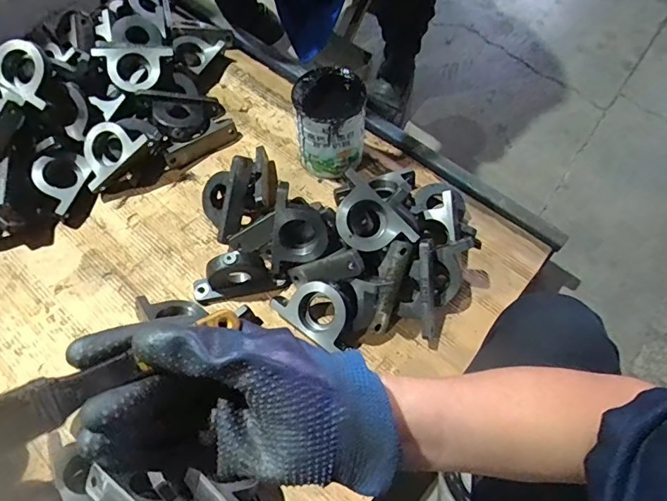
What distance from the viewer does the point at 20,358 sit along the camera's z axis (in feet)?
2.405

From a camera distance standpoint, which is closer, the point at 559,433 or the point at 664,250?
the point at 559,433

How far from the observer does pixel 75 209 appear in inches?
33.07

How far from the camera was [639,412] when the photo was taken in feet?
0.937

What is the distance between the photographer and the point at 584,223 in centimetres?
103.5

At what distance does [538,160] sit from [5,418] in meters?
1.173

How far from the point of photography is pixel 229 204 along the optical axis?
0.782 meters

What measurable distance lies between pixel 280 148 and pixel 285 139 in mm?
38

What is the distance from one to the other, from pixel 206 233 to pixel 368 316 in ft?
1.107

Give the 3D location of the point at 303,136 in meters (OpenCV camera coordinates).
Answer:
(-0.053, -0.200, 0.810)

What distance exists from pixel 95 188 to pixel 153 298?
25.1 cm

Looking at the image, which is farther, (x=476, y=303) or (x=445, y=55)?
(x=445, y=55)

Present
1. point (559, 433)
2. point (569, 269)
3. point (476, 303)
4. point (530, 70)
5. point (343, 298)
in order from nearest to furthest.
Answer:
point (559, 433) → point (343, 298) → point (476, 303) → point (569, 269) → point (530, 70)

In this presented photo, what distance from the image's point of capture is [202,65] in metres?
1.002

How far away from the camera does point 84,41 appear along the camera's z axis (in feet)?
2.932

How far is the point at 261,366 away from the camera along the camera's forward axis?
0.760 feet

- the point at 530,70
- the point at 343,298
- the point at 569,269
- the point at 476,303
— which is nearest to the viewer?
the point at 343,298

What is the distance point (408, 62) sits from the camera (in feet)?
3.439

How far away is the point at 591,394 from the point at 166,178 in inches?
31.40

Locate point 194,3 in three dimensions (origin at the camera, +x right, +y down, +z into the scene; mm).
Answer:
(-342, -605, 1131)

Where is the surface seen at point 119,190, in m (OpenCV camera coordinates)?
(-0.402, -0.112, 0.865)

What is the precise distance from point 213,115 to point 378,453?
81.9 centimetres

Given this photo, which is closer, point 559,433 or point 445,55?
point 559,433
